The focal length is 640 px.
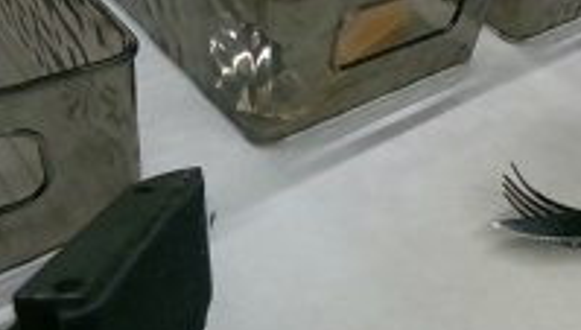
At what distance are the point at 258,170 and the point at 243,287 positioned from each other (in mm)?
59

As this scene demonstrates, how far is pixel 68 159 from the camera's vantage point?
8.38 inches

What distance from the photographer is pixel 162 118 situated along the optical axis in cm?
29.5

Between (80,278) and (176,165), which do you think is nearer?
(80,278)

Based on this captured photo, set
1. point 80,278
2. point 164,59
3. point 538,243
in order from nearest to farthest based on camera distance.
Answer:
point 80,278, point 538,243, point 164,59

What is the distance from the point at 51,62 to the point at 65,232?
92 millimetres

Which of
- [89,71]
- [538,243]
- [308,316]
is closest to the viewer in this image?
[89,71]

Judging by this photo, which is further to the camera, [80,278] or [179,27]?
[179,27]

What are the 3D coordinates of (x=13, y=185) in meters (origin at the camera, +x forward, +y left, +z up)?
(0.258, 0.104, -0.008)

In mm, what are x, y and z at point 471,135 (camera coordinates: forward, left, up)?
(306, -90, 15)

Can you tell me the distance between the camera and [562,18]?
0.383 metres

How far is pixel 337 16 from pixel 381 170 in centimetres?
7.2

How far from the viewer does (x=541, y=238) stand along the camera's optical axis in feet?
0.841

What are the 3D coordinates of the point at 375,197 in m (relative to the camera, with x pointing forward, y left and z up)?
(0.272, -0.037, -0.014)

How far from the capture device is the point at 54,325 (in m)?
0.067

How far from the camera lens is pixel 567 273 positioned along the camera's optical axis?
0.249 m

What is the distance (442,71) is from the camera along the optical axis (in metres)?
0.341

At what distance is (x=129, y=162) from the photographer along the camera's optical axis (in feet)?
0.761

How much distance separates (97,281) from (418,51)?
0.265m

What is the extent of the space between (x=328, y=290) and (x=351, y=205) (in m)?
0.045

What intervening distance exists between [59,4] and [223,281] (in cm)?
11.9

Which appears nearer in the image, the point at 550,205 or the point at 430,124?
the point at 550,205

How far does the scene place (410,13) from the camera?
312 mm
